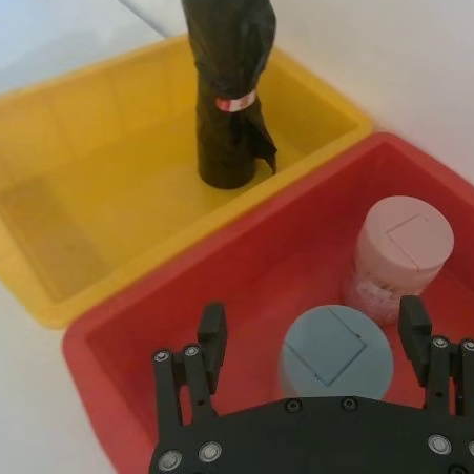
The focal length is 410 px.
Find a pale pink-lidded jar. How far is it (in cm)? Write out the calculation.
Pixel: (402, 243)
Edge pixels: (358, 235), (432, 281)
Span in the image = √((432 − 358)² + (281 − 235)²) = 87 px
Physical span ≈ 4.8 cm
Depth = focal length × physical span ÷ span in the image = 410 × 4.8 ÷ 87 = 22.6 cm
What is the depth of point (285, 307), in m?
0.273
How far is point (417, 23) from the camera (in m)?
0.247
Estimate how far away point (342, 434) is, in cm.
10.5
